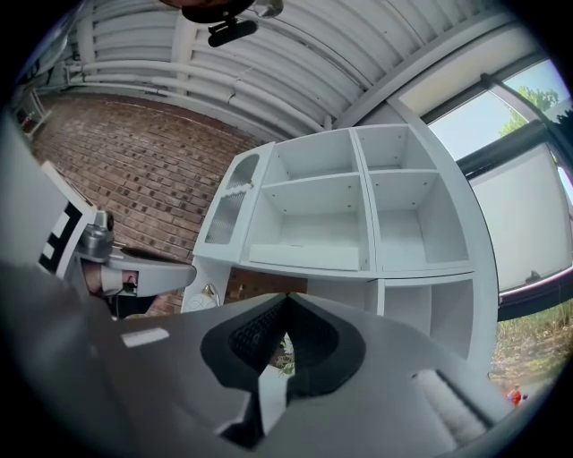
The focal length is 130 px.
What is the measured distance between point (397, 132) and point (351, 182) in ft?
1.29

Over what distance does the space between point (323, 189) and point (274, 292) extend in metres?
0.77

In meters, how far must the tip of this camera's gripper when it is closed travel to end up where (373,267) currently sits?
0.27

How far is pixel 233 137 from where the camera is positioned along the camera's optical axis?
3.623 feet

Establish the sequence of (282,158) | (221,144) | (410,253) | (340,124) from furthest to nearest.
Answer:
(340,124), (221,144), (282,158), (410,253)

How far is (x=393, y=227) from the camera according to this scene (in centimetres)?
49.0

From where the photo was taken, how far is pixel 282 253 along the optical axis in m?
0.38

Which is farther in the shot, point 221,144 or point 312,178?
point 221,144

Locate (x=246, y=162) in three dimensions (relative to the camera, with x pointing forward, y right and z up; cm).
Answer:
(67.6, -22.6, 35.2)

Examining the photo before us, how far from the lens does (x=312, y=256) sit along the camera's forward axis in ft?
1.12

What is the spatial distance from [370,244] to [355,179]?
234mm

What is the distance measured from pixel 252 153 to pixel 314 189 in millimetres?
447

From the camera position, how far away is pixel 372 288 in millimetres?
312

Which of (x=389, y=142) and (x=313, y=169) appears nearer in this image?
(x=389, y=142)

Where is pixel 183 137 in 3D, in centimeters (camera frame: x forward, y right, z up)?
(85.5, -89.0, 76.7)

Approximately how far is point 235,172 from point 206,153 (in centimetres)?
55.8

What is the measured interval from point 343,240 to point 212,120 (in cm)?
157.8

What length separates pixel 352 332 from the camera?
53 mm

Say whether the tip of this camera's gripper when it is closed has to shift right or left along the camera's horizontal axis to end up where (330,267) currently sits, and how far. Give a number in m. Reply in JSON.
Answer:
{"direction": "right", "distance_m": 0.111}

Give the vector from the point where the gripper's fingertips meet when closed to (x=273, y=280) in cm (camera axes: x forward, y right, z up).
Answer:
(81.8, -9.8, -33.2)

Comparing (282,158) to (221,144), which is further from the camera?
(221,144)

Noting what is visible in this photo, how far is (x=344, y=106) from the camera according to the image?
109.2 cm

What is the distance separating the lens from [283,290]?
0.94 metres

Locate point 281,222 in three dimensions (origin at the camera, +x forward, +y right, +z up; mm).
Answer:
(710, -35, 24)

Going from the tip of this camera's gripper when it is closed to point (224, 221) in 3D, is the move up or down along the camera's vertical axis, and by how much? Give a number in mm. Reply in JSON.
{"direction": "up", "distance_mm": 76}

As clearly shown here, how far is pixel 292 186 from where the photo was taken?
1.652 feet

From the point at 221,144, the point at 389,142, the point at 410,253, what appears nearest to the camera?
the point at 410,253
